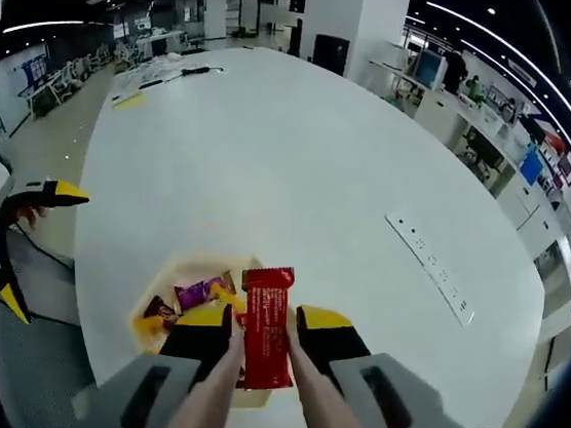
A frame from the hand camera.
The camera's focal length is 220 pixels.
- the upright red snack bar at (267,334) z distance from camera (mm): 101
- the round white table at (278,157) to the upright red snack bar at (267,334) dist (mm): 404
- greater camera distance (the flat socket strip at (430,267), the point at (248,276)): flat socket strip at (430,267)
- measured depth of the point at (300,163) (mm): 456
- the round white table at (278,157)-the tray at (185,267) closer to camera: tray
